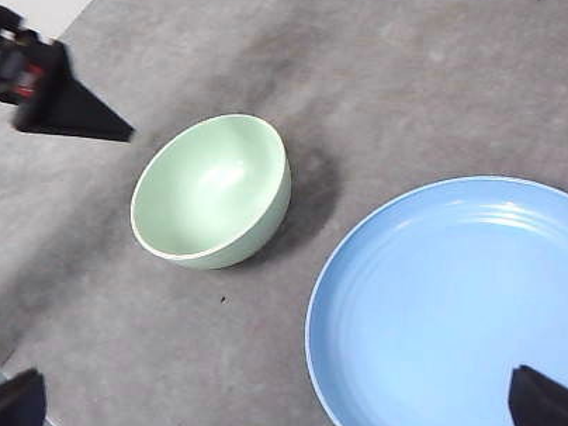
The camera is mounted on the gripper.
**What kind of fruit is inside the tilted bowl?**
There is no fruit inside the tilted bowl, as it is empty.

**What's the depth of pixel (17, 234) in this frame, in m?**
About 0.633 m

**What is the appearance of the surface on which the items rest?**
The items rest on a mottled grey surface.

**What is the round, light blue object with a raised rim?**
It is a plate.

